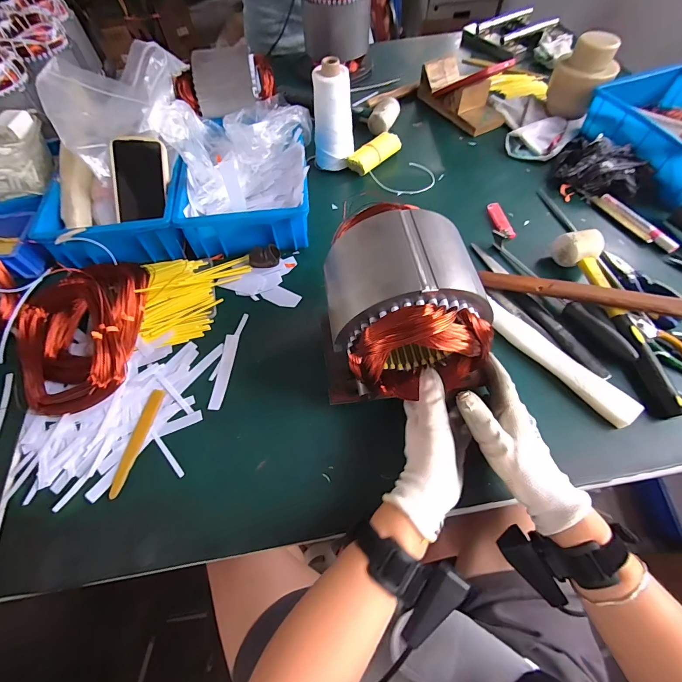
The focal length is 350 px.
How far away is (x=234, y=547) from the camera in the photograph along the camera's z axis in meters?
0.37

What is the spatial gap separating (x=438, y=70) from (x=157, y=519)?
990 millimetres

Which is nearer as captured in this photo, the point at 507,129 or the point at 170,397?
the point at 170,397

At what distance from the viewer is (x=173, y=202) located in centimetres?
52.7

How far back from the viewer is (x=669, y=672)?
274 millimetres

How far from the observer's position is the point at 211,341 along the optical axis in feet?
1.62

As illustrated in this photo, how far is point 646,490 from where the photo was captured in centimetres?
100.3

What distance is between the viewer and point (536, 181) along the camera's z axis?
0.65m

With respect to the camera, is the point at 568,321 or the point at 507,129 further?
the point at 507,129

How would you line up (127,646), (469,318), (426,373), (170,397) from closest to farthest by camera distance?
(469,318) → (426,373) → (170,397) → (127,646)

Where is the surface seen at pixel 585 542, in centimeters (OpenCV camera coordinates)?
(21.3, 17.6, 30.2)

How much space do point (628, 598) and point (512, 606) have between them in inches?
9.72

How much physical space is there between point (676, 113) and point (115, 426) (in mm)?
1061

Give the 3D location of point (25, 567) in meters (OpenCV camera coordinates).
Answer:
(-0.332, 0.239, 0.365)

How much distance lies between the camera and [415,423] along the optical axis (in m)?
0.35

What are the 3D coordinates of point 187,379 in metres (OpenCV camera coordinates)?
(-0.205, 0.052, 0.464)

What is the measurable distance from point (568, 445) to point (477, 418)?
18.7 centimetres

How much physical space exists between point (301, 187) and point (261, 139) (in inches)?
5.08

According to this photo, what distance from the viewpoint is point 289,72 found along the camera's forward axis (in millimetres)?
1045

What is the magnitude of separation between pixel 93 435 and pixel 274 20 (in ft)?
3.76

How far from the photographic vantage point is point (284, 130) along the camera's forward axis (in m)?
0.58

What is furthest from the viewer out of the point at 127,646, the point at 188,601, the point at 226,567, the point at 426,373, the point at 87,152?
the point at 188,601
